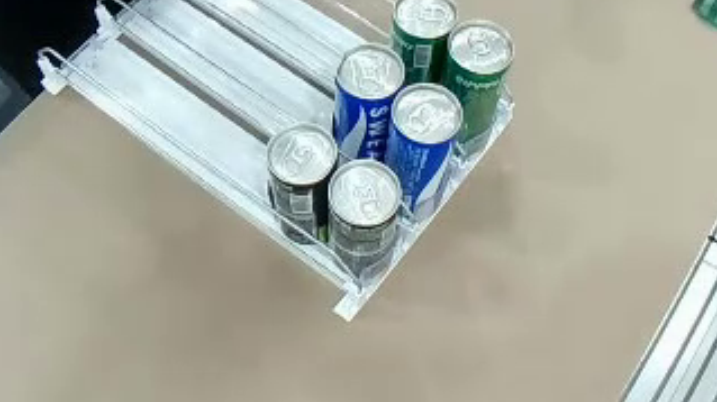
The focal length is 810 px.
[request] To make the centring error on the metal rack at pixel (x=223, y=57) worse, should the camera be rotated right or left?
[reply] right
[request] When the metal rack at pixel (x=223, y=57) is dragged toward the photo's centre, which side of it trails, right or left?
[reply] left
